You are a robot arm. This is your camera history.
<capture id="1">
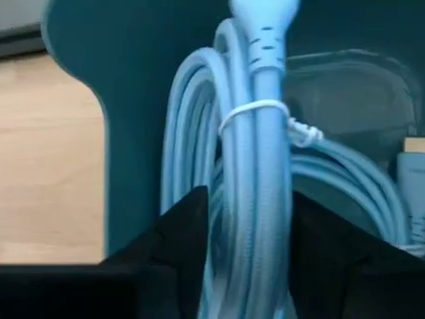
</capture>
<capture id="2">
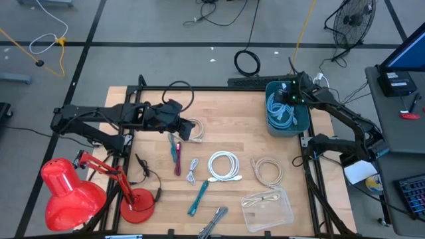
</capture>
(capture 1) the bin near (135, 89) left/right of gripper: left
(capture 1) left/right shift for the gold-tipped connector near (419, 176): right: 9.8 centimeters
